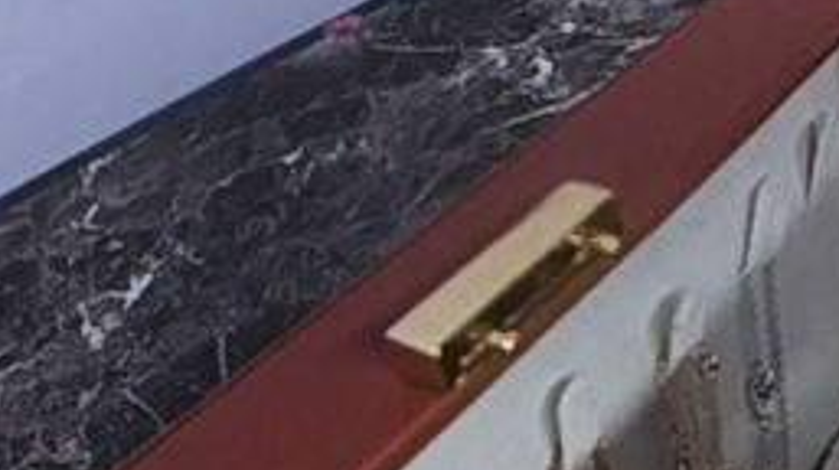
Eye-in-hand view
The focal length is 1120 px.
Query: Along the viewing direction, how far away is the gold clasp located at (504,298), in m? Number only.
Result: 0.123
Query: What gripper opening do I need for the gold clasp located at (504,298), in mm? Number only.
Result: 11
